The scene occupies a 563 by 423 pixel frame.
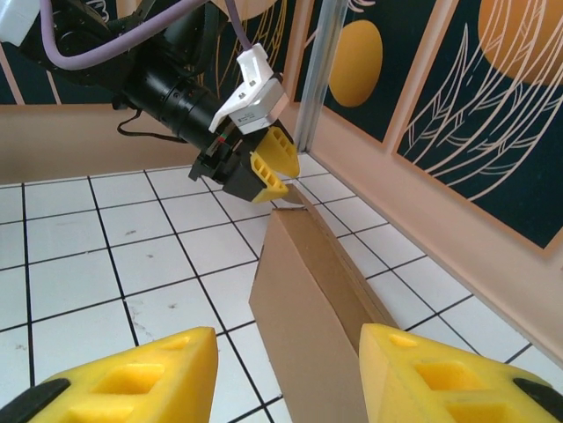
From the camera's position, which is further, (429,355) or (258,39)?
(258,39)

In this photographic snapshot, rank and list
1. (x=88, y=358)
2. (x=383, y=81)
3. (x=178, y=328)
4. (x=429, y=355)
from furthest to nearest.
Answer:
(x=383, y=81)
(x=178, y=328)
(x=88, y=358)
(x=429, y=355)

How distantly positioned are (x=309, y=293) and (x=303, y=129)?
66.3 cm

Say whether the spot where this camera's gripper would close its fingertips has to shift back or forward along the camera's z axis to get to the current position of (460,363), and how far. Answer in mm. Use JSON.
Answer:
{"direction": "back", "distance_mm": 24}

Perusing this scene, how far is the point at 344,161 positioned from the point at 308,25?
31.2cm

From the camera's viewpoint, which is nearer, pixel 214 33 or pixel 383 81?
pixel 214 33

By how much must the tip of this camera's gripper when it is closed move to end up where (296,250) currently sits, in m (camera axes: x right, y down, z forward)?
(0.012, -0.001, 0.237)

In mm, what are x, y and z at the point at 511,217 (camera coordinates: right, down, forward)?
(360, 3, 539)

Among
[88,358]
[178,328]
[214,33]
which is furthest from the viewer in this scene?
[178,328]

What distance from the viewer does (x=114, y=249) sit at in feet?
1.659

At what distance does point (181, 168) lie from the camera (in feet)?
2.360

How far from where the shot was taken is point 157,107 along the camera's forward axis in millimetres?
329

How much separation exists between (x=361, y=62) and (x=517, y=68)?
1.040 ft

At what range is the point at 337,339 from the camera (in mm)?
278

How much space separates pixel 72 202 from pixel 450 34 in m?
0.687

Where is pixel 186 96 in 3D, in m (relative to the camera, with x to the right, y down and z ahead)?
(-0.089, -0.111, 0.325)

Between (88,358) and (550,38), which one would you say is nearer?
(88,358)

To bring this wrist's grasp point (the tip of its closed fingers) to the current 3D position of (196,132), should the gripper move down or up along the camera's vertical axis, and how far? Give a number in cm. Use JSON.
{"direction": "up", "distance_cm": 11.4}

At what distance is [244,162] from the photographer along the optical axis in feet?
1.120

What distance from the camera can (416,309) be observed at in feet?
1.704

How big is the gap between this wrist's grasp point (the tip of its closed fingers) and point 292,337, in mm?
272

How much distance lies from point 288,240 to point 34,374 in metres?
0.292

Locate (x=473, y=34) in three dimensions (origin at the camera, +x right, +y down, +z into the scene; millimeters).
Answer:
(303, -283, 541)

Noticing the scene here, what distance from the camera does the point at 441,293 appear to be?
56.0 cm

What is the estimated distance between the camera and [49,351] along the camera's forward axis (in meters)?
0.371

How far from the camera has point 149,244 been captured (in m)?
0.529

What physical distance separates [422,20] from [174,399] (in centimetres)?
71.7
